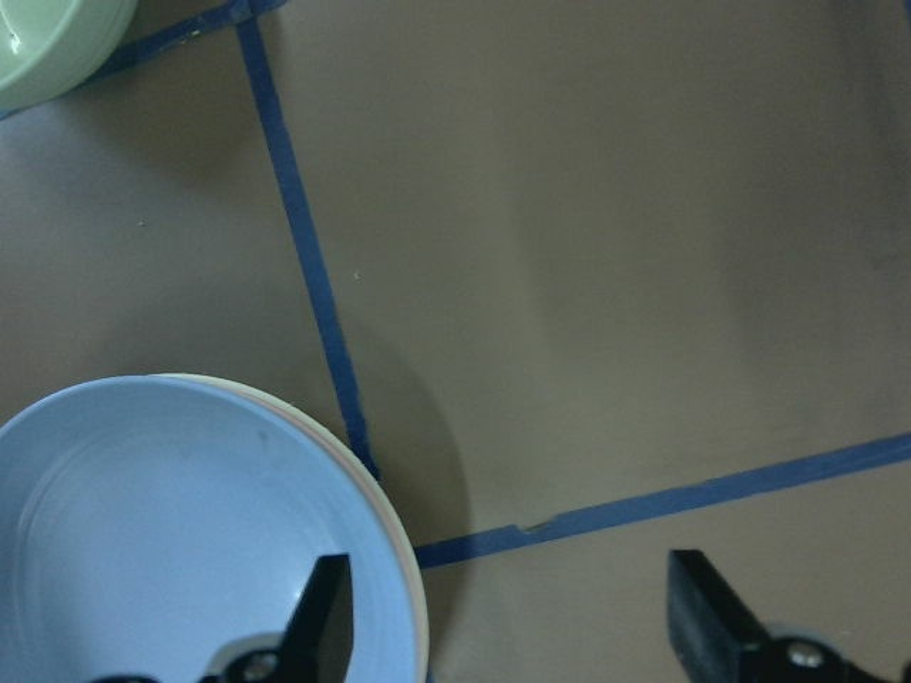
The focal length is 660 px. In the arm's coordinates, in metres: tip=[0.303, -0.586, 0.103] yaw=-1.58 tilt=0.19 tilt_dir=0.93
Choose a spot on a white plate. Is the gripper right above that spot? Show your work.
White plate: at (172, 511)
Where the gripper would land: (531, 484)
Offset right in the image ≈ -0.153 m
Offset up in the image ≈ -0.012 m
Image right, in the arm's axes = (cos(yaw), sin(yaw)) = (cos(-1.58), sin(-1.58)) = (-0.009, -1.000)
Image up, in the arm's axes = (-sin(yaw), cos(yaw)) = (1.000, -0.009)
Move = offset right × image right + offset up × image up = -0.153 × (-0.009, -1.000) + (-0.012) × (1.000, -0.009) = (-0.011, 0.153) m
Goal = tip + move = (0.303, -0.586) + (-0.011, 0.153) = (0.292, -0.433) m
Length of the move = √((-0.011)² + 0.153²) = 0.153 m
Lined up (within 0.02 m)? 0.153 ≥ 0.02, so no
